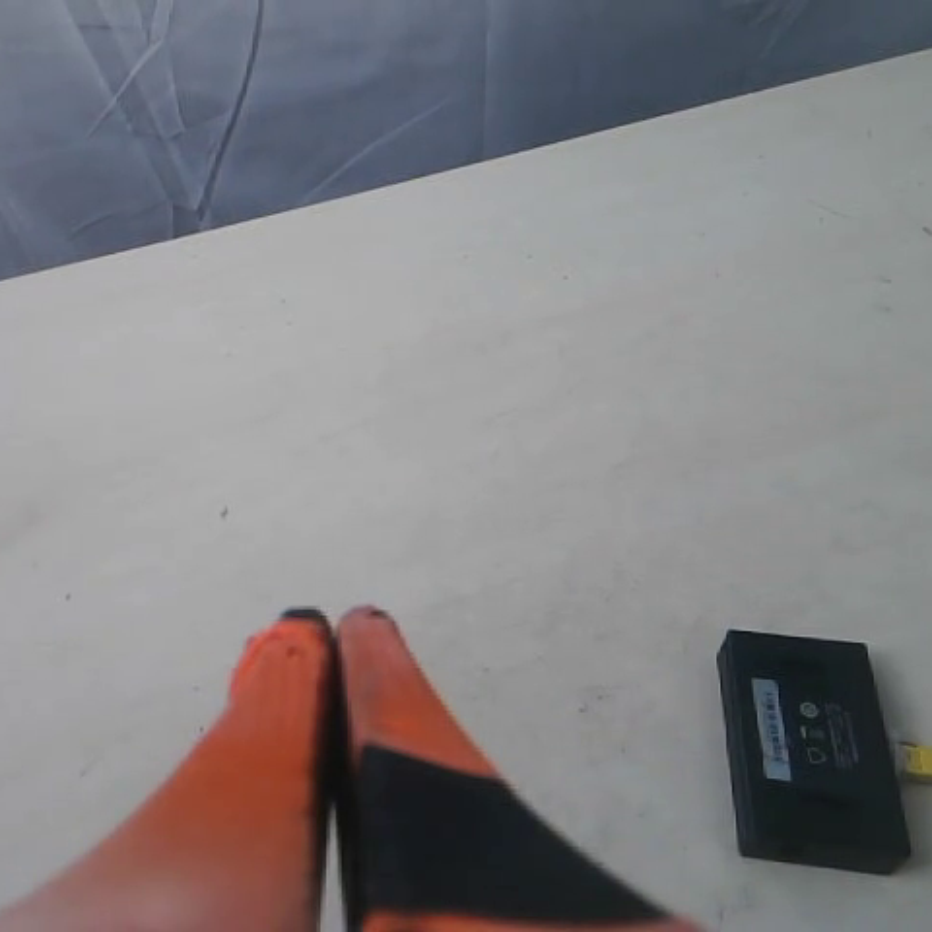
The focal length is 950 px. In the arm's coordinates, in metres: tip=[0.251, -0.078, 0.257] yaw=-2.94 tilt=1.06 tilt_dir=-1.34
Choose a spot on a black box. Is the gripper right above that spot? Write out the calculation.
Black box: at (812, 771)
Spot straight below the gripper: below the image
Gap right in the image ≈ 0.163 m
Gap up in the image ≈ 0.078 m
Image right, in the arm's axes = (cos(yaw), sin(yaw)) = (cos(-2.94), sin(-2.94)) = (-0.980, -0.200)
Image up, in the arm's axes = (-sin(yaw), cos(yaw)) = (0.200, -0.980)
Move = gap right × image right + gap up × image up = 0.163 × (-0.980, -0.200) + 0.078 × (0.200, -0.980) = (-0.144, -0.109) m
New position = tip + move = (0.251, -0.078) + (-0.144, -0.109) = (0.107, -0.187) m
Distance to move = √((-0.144)² + (-0.109)²) = 0.181 m
Lined up (within 0.02 m)? 0.181 ≥ 0.02, so no
